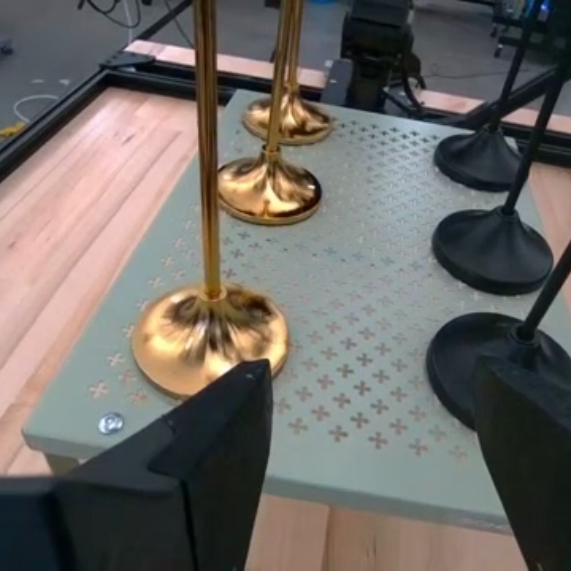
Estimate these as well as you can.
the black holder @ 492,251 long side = 7 centimeters.
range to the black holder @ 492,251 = 28 centimeters.
